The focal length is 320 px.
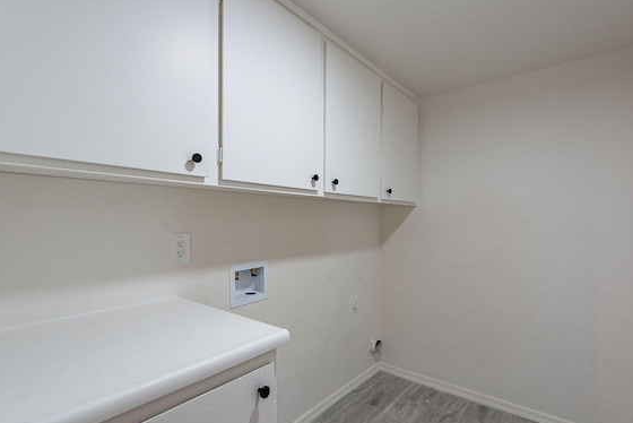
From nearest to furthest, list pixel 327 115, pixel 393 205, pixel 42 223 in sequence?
pixel 42 223 → pixel 327 115 → pixel 393 205

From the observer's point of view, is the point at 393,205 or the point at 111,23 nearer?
the point at 111,23

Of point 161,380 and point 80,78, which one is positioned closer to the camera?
point 161,380

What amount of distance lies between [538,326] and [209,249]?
1.98 m

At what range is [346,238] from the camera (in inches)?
86.5

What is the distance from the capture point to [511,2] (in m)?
1.35

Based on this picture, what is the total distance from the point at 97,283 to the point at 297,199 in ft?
3.41

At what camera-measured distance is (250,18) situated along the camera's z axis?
46.5 inches

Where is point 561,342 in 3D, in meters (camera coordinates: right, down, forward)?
(1.46, 0.78, 1.83)

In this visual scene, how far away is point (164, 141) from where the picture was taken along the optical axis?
0.94 m

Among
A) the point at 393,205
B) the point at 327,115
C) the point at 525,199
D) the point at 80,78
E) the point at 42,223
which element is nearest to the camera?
the point at 80,78

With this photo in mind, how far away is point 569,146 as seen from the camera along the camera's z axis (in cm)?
184

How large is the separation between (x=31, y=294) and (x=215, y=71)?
888 millimetres

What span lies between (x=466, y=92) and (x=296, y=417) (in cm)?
235

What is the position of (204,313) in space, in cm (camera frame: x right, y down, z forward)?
(-38, 35, 108)

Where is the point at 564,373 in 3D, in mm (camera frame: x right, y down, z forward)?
(1467, 959, 1814)

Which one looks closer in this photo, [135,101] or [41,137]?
[41,137]

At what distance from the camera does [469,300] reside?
214cm

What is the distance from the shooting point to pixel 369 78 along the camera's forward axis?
1.84m

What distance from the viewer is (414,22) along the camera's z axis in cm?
150

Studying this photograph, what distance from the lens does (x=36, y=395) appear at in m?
0.58

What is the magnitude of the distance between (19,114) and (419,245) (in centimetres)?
224

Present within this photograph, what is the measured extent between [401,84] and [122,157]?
185 centimetres
